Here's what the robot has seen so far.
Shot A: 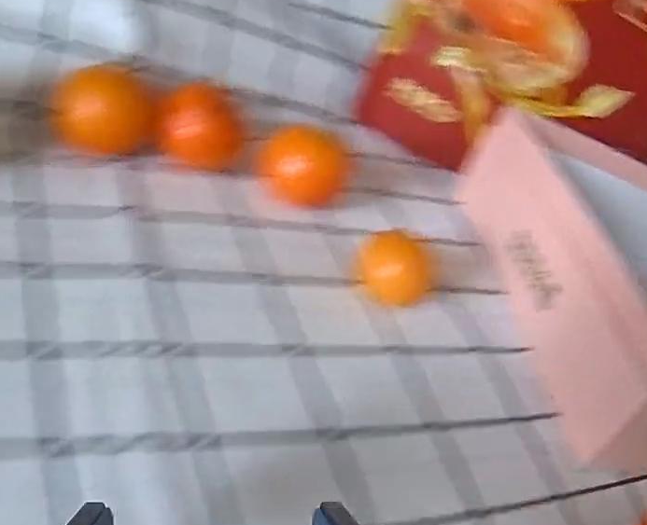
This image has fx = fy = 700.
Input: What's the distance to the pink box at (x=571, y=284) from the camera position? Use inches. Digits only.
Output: 11.9
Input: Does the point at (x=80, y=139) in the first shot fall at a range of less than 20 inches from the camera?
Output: yes
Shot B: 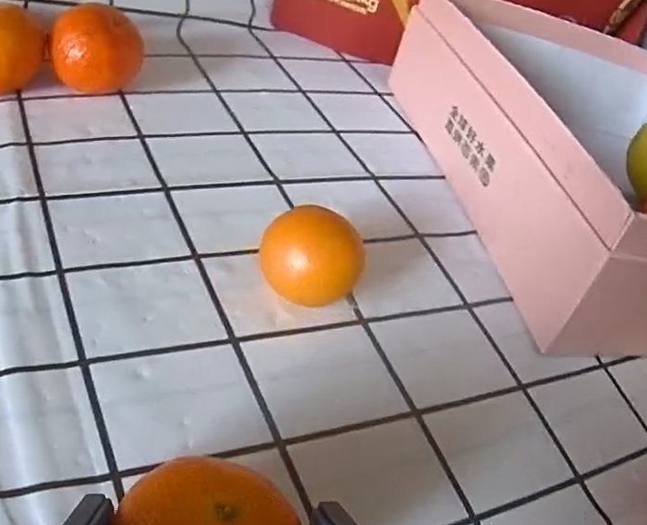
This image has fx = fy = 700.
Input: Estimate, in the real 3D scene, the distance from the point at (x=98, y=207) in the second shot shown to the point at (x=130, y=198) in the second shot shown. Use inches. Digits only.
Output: 0.5
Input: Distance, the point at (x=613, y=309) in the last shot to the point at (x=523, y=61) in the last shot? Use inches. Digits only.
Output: 7.7
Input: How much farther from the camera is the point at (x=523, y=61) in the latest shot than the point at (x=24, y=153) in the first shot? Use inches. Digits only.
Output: 3.6
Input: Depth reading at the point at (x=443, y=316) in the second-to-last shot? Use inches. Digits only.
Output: 12.5
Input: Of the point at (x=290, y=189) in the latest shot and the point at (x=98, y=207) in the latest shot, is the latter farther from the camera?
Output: no
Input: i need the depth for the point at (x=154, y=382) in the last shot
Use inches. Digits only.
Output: 7.6
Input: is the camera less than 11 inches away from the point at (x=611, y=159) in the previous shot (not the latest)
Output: no
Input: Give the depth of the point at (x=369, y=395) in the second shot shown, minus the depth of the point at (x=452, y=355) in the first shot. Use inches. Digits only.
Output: -3.3
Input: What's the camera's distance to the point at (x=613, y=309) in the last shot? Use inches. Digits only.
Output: 9.5
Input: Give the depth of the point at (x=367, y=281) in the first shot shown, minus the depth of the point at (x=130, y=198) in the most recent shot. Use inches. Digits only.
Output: 1.9
